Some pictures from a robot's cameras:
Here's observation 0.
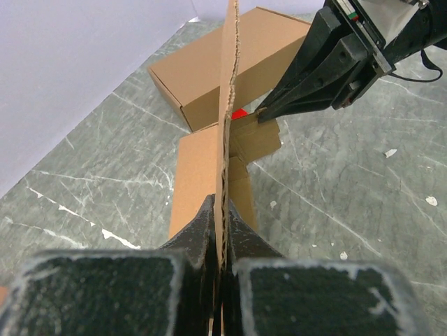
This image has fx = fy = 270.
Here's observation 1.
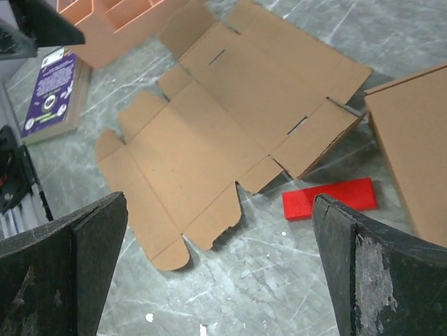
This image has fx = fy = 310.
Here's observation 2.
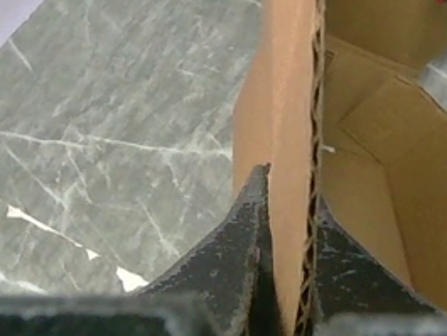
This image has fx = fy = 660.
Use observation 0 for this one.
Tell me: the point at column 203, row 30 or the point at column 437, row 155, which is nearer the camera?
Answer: The point at column 437, row 155 is the nearer one.
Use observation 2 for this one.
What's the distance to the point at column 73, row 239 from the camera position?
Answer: The camera is 42.9 cm from the point at column 73, row 239.
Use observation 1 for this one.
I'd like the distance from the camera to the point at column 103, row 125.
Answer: Depth: 51.8 cm.
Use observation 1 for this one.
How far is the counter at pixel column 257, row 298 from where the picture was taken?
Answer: I'd say 31.2 cm.
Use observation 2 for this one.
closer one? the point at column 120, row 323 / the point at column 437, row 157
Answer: The nearer one is the point at column 120, row 323.
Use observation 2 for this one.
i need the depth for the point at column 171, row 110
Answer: Looks like 45.7 cm.
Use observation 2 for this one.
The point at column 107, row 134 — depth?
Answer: About 47.2 cm.
